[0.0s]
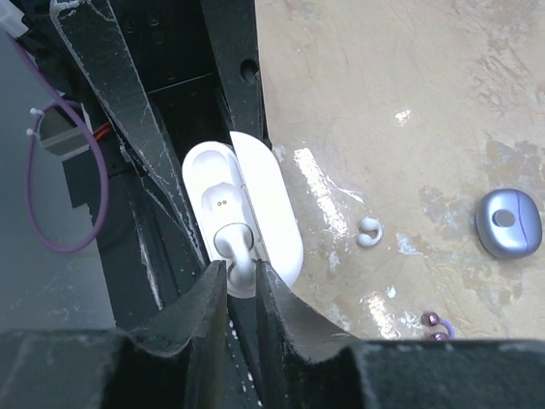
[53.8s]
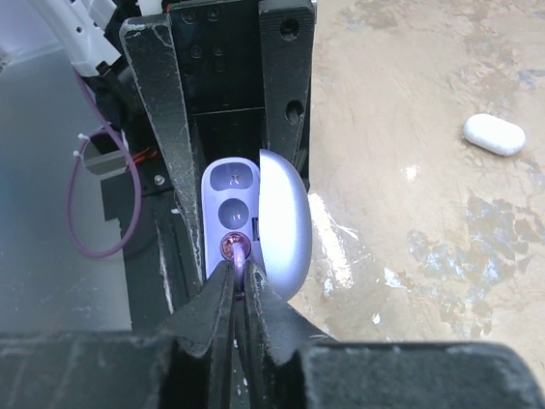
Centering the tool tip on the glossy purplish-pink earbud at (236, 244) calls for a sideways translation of 2 mm to the left.
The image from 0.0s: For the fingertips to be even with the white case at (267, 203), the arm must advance 13 mm.
